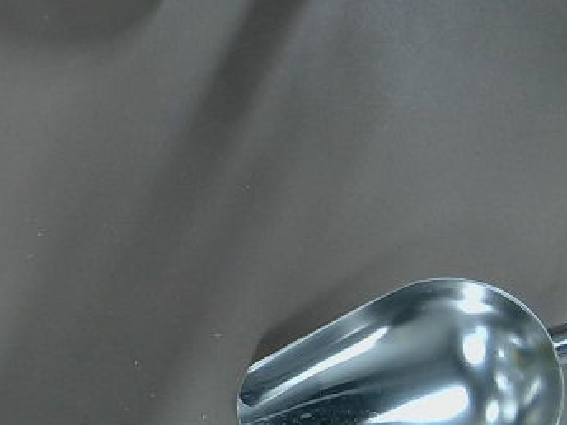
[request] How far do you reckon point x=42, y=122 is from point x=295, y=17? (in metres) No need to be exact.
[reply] 0.14 metres.
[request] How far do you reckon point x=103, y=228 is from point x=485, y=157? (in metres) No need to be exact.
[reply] 0.20 metres.
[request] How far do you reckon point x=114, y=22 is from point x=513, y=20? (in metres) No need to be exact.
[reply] 0.21 metres.
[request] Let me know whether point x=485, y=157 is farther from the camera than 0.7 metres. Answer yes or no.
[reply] No.
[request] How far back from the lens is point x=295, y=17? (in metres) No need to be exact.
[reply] 0.41 metres.
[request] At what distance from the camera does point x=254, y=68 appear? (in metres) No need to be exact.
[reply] 0.41 metres.
